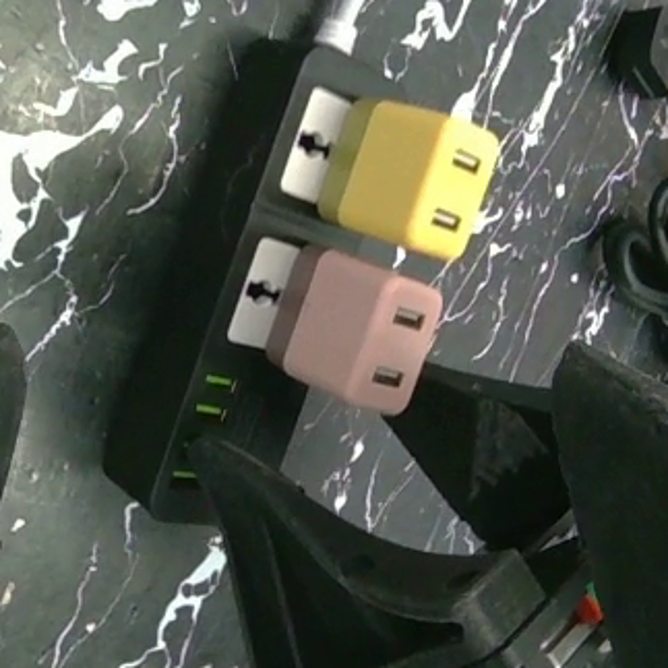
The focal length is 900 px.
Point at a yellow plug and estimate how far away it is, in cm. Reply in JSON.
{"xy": [410, 164], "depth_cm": 25.8}
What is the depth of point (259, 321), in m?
0.274
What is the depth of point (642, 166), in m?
0.455
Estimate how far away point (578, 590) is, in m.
0.192
